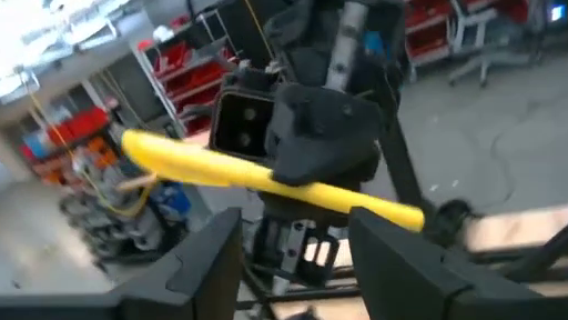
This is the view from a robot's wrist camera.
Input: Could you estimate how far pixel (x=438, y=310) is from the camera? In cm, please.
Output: 6.3 cm
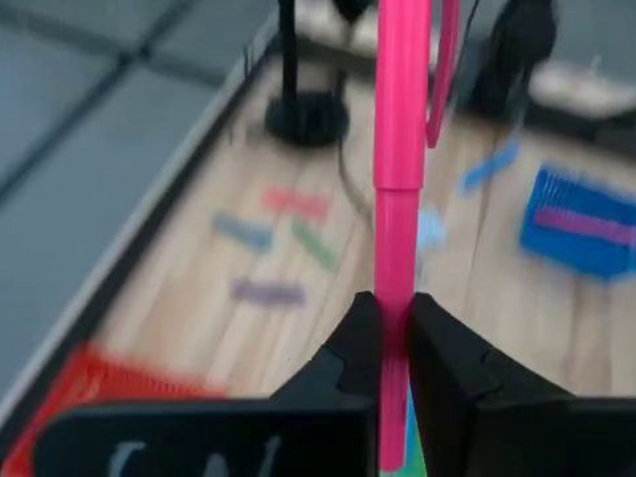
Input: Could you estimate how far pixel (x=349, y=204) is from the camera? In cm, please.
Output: 58.6 cm
